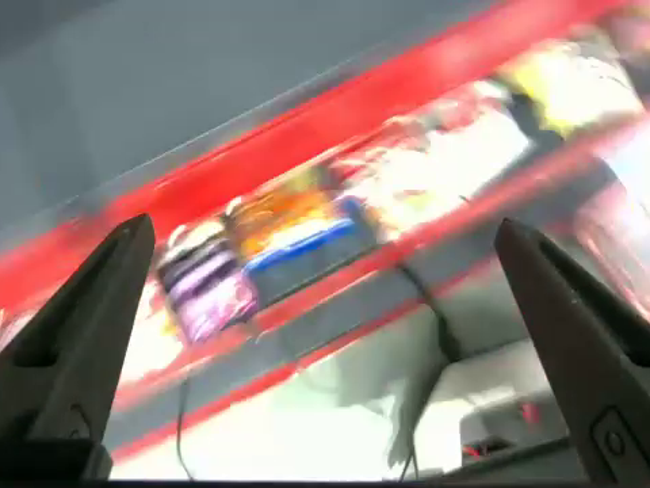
Question: Of pixel (45,67) and pixel (290,378), which sits deeper in the scene?
[A] pixel (45,67)
[B] pixel (290,378)
Answer: [B]

Question: How much is the distance from pixel (336,137) to pixel (35,119)?
[A] 18.8 centimetres
[B] 12.2 centimetres
[C] 44.4 centimetres
[D] 28.9 centimetres
Answer: [A]

Question: Is pixel (270,458) more remote from the camera than pixel (336,137)?
[A] No
[B] Yes
Answer: [B]

Question: Pixel (550,148) is how far from the camera?
[A] 14.5 centimetres
[B] 67.3 centimetres
[C] 31.2 centimetres
[D] 6.7 centimetres
Answer: [B]

